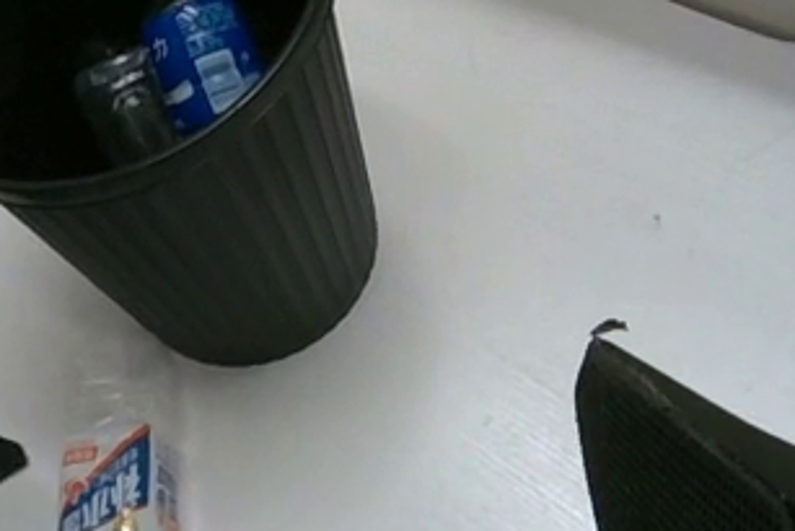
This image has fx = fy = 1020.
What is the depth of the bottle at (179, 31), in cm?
59.6
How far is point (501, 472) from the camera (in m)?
0.614
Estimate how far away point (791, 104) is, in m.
0.690
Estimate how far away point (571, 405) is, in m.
0.624
